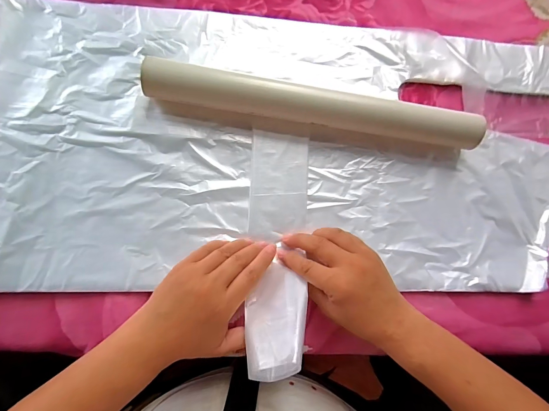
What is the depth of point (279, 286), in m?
0.279
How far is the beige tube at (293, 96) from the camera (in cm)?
33.0
